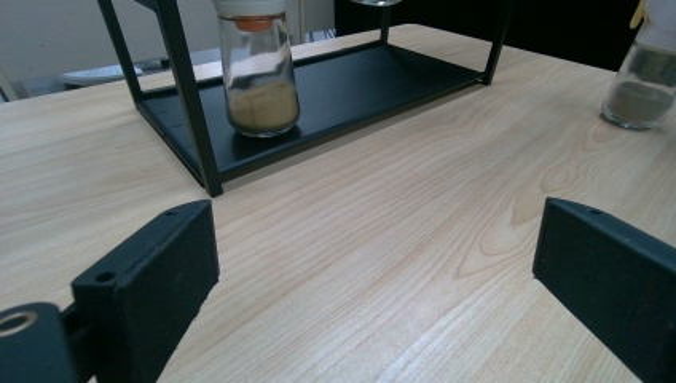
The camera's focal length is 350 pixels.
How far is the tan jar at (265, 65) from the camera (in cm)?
32.0
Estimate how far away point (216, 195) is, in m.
0.292
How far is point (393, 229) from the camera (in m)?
0.268
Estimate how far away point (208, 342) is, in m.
0.190
